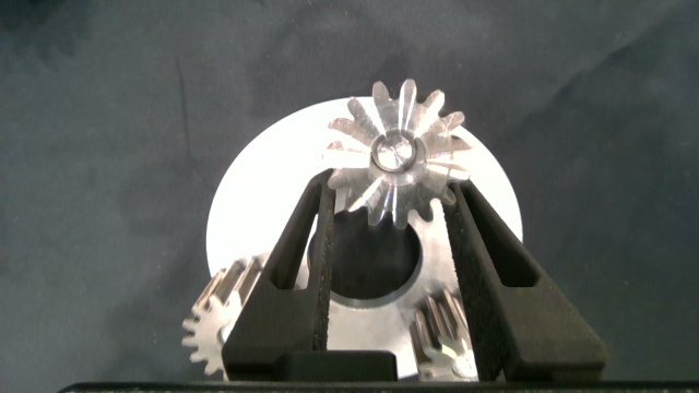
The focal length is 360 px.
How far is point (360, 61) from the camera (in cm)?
13.9
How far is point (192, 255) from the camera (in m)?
0.165
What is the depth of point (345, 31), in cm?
13.5
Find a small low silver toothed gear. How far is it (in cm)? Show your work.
Location: (391, 159)
Opposite edges: (332, 166), (462, 140)
Size in the image = sqrt((462 - 332)^2 + (166 - 140)^2) = 133 px
True size: about 3.9 cm
Distance from the camera = focal length * true size / size in the image = 360 * 3.9 / 133 = 10.6 cm
